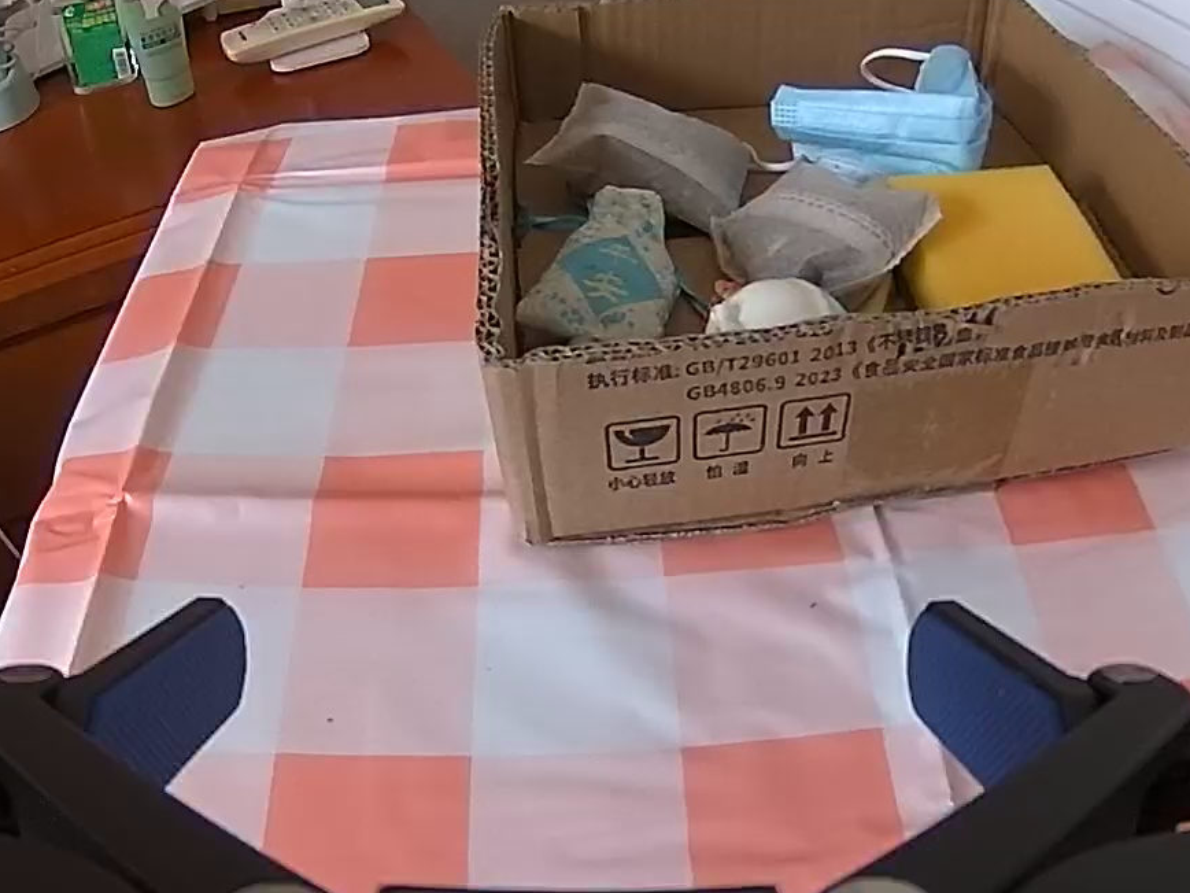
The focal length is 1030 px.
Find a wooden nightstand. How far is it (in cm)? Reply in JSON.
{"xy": [41, 216], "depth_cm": 57.6}
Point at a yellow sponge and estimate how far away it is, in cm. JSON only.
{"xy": [1008, 250], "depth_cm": 32.8}
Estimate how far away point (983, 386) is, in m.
0.279
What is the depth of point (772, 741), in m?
0.258
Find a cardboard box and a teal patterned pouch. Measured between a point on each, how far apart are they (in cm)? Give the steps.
Cardboard box: at (878, 428), depth ≈ 28.6 cm
Teal patterned pouch: at (597, 284), depth ≈ 33.8 cm
Gap across the image ≈ 9.2 cm
Depth gap = 33.8 - 28.6 = 5.2 cm
Total distance = sqrt(gap across the image^2 + depth gap^2) = sqrt(9.2^2 + 5.2^2) = 10.6 cm
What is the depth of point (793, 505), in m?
0.306
